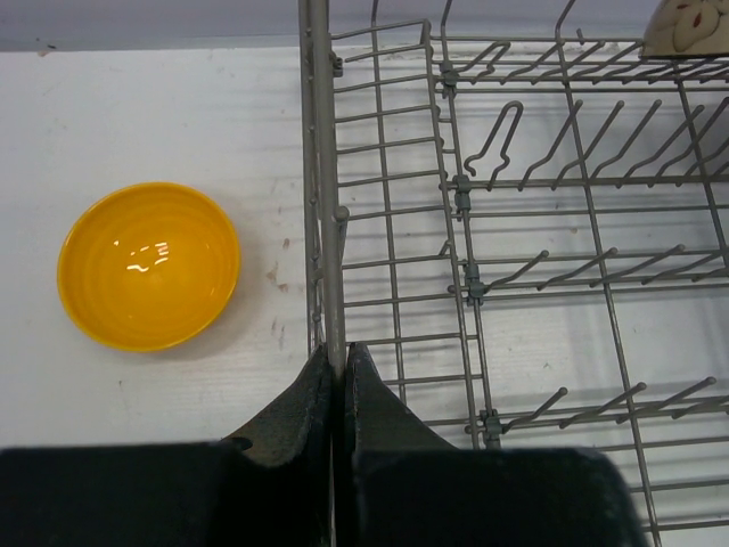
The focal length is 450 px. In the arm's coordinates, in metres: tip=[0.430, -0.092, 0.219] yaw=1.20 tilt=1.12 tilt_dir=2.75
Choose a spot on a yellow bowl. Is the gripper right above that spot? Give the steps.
Yellow bowl: at (149, 266)
Where the gripper would land: (347, 350)
Error right in the picture ~ -0.156 m
Error up in the picture ~ 0.090 m
Picture right, in the arm's axes = (cos(yaw), sin(yaw)) = (cos(1.20), sin(1.20)) = (0.362, 0.932)
Picture up, in the arm's axes = (-sin(yaw), cos(yaw)) = (-0.932, 0.362)
Move = error right * picture right + error up * picture up = -0.156 * (0.362, 0.932) + 0.090 * (-0.932, 0.362) = (-0.140, -0.113) m
Goal = tip + move = (0.430, -0.092) + (-0.140, -0.113) = (0.290, -0.205) m
Length of the move = sqrt((-0.140)**2 + (-0.113)**2) = 0.180 m
Lined up (within 0.02 m)? 0.180 >= 0.02, so no
